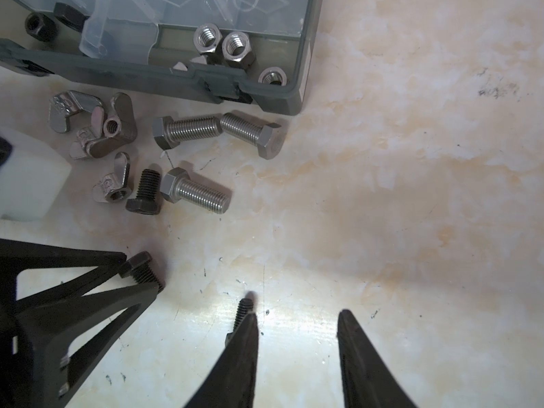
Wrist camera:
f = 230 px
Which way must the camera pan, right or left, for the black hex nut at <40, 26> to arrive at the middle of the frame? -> left
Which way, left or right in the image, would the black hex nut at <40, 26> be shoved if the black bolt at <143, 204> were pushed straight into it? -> left
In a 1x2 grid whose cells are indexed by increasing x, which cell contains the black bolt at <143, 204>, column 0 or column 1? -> column 0
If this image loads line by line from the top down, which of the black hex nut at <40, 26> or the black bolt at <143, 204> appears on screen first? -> the black hex nut
